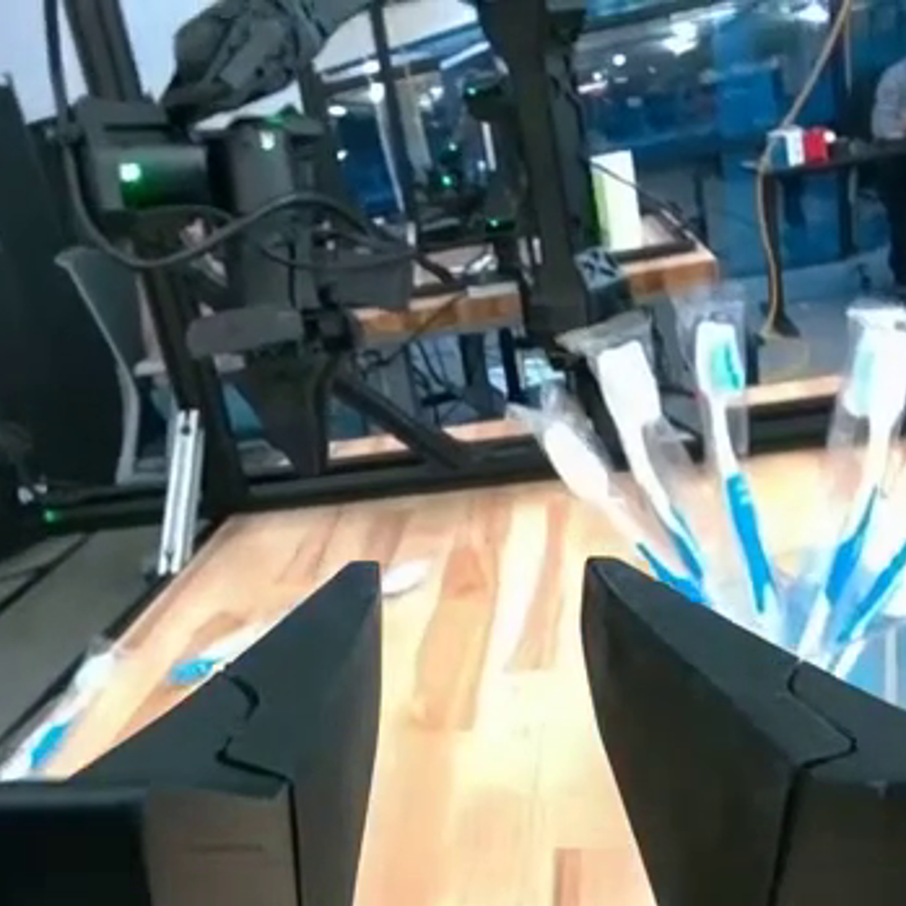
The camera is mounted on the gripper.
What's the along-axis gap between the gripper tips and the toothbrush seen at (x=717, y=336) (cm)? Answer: 24.8 cm
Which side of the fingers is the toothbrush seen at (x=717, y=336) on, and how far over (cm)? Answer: right 11.3 cm
